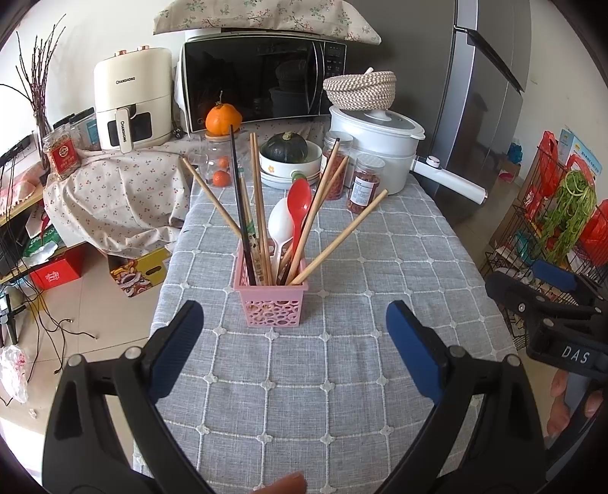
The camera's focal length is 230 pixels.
Is the spot at 277,163 nearer to the camera than the basket located at 272,300, or the other way round?
The basket located at 272,300.
the depth at the spot at 279,356? Give it in centimeters.
26.8 cm.
Which object, the spot at 195,239 or the spot at 166,98, has more distance to the camera?
The spot at 166,98.
Using depth, how far is the basket located at 272,300 from the spot at 166,98? Give it in centimeters.
59.1 cm.
